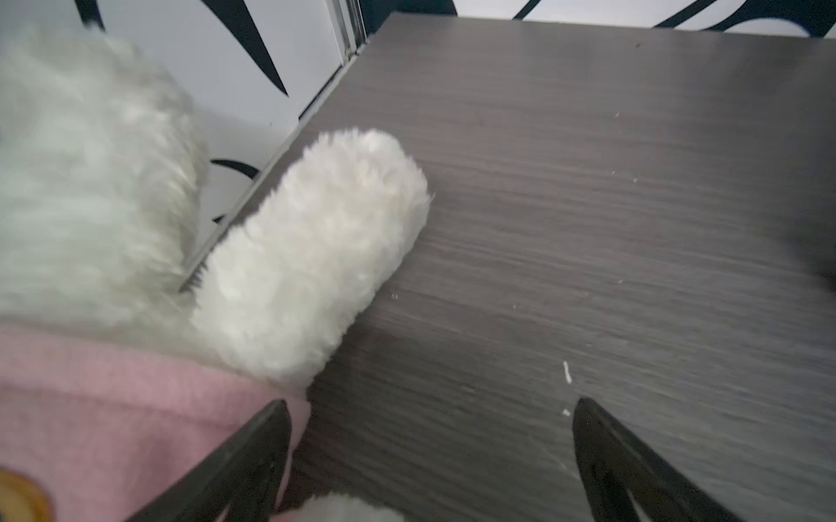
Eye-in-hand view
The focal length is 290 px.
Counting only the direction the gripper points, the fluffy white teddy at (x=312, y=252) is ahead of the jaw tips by 3 centimeters.
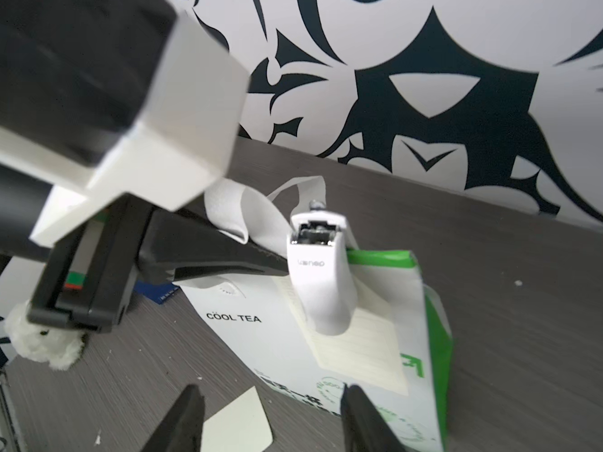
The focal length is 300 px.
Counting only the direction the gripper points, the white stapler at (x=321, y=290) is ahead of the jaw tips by 4 centimeters.
